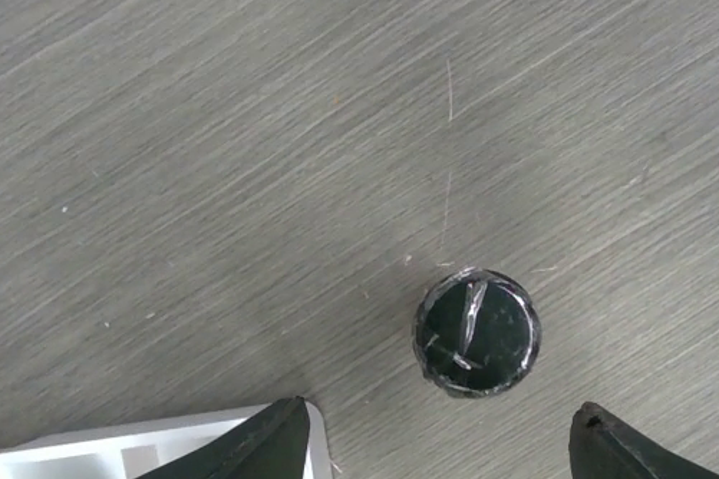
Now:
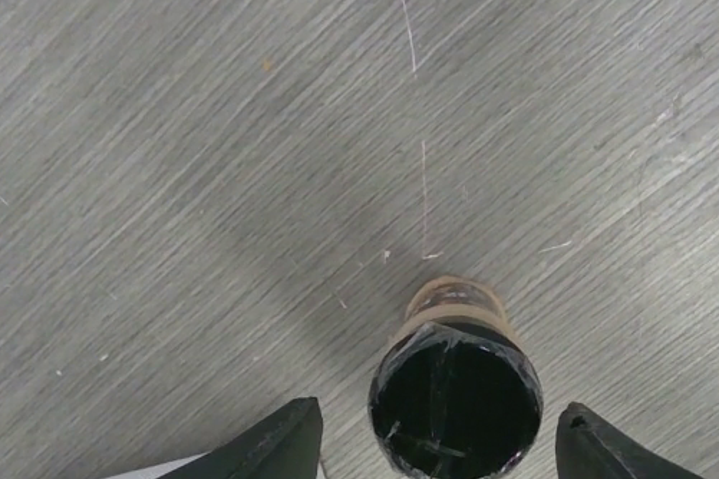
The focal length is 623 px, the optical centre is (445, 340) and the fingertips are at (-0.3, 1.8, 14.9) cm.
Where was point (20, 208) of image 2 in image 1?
[108, 181]
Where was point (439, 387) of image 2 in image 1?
[469, 312]
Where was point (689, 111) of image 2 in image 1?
[654, 179]
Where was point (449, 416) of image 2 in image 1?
[473, 336]
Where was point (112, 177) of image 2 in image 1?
[192, 166]
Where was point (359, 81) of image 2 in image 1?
[406, 121]
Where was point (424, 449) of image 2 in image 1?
[452, 360]
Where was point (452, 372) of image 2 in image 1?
[480, 304]
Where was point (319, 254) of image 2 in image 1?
[353, 251]
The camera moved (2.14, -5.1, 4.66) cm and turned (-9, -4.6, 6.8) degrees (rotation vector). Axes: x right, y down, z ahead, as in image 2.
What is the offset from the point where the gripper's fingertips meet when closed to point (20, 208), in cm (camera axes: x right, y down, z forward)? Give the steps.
Same point in image 1: (108, 181)
Lens distortion: small
Without the rotation = (108, 181) rotated by (9, 4.6, -6.8) degrees = (134, 120)
Disparity in x = 134 - 20 = 114 px
Pixels from centre = 134 - 445 = -311 px
Depth = (focal length * move right - pixels from centre * move ahead) / disparity = (623 * 2.14 - (-311) * 4.66) / 114 = (1333.22 - (-1449.26)) / 114 = 2782.48 / 114 = 24.4 cm
Right of the camera ~ -16.9 cm
Down from the camera ~ -5.2 cm
From the fingertips = (right, down, depth) - fingertips = (-16.9, -5.2, 24.4) - (-0.3, 1.8, 14.9) = (-16.6, -7.0, 9.5) cm
Between the fingers? no
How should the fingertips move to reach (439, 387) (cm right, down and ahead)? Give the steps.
Same point in image 1: (469, 312)
Lens distortion: small
Without the rotation = (469, 312) rotated by (9, 4.6, -6.8) degrees = (511, 206)
Disparity in y = 206 - 387 = -181 px
Pixels from centre = 206 - 340 = -134 px
Depth = (focal length * move down - pixels from centre * move ahead) / disparity = (623 * (-5.1) - (-134) * 4.66) / (-181) = (-3177.3 - (-624.44)) / (-181) = -2552.86 / (-181) = 14.1 cm
Right of the camera = (x - centre x) * depth / focal length = (439 - 445) * 14.1 / 623 = -0.1 cm
Down from the camera = (y - centre y) * depth / focal length = (387 - 340) * 14.1 / 623 = 1.1 cm
From the fingertips = (right, down, depth) - fingertips = (-0.1, 1.1, 14.1) - (-0.3, 1.8, 14.9) = (0.2, -0.7, -0.8) cm
Between the fingers? maybe
